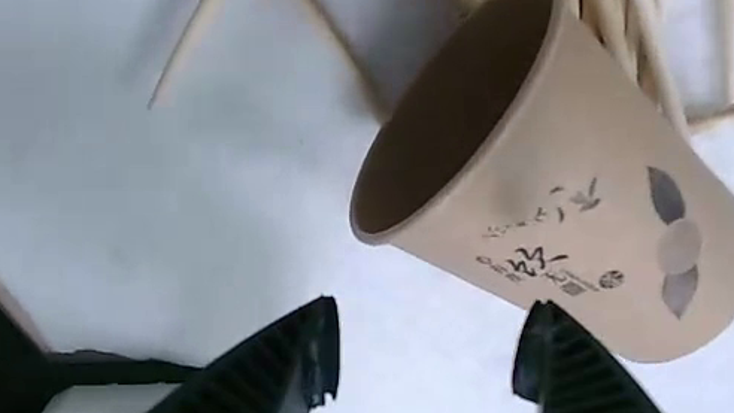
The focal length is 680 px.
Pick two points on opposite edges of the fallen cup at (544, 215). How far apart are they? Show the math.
Physical span ≈ 9.7 cm
Opposite edges: (423, 68), (665, 361)
Apparent span = √((665 - 423)² + (361 - 68)²) = 380 px
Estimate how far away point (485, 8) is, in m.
0.168
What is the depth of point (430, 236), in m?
0.139
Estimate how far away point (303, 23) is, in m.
0.195
